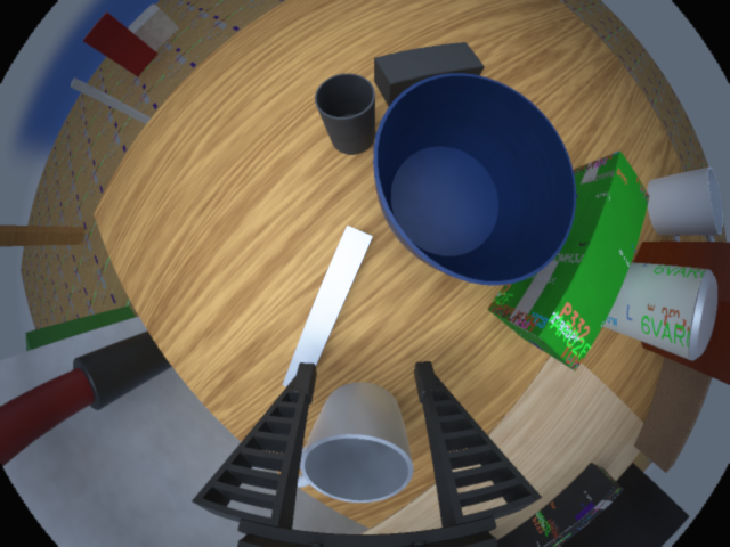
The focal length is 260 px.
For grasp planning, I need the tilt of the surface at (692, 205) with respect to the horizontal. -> 90 degrees
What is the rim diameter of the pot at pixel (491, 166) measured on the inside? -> 100 mm
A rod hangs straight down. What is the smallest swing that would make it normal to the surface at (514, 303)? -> 90 degrees
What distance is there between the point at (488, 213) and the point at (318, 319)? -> 144 mm
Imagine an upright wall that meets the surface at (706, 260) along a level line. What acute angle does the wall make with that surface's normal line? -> 90 degrees
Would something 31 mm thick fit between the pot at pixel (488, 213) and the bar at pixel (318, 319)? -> no
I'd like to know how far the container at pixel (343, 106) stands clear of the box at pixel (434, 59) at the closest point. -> 20 mm
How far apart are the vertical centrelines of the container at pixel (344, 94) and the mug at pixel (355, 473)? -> 223 mm
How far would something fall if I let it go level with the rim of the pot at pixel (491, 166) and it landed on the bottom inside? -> 73 mm
